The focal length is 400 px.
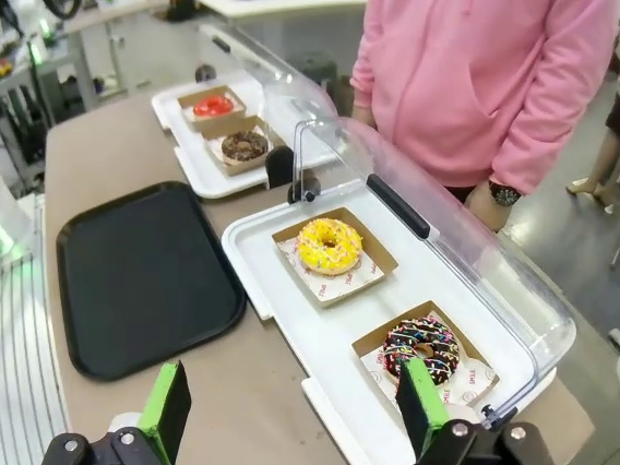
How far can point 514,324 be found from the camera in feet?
1.055

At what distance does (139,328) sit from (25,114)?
2036mm

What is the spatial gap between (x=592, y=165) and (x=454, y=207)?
2.434 metres

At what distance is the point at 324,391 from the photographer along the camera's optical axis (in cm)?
44.1

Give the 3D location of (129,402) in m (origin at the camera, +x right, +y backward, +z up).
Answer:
(-0.226, -0.427, -0.209)

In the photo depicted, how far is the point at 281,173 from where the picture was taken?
68.7cm

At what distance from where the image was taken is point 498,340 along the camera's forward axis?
19.17 inches

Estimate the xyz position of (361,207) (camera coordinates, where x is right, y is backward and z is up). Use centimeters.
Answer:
(8.8, -66.6, 4.2)

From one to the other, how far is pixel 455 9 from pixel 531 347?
46.2cm

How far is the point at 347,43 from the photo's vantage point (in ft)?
7.228

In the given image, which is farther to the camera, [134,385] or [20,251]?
[20,251]

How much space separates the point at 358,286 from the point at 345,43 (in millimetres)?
2058

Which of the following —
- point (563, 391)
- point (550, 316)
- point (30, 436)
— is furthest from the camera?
point (30, 436)

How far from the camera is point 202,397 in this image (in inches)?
17.22

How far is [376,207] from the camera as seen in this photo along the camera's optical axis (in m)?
0.666

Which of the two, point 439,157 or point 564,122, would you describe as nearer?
point 564,122

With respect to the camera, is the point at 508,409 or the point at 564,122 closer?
the point at 508,409

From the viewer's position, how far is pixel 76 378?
1.451 ft

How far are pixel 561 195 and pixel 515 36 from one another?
71.55 inches

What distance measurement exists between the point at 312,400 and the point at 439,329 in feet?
0.573

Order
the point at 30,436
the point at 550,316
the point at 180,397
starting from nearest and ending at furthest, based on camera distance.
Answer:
the point at 180,397 → the point at 550,316 → the point at 30,436

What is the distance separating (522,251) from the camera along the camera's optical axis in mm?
1615

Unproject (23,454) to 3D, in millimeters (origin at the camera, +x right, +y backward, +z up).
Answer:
(-479, -455, -362)
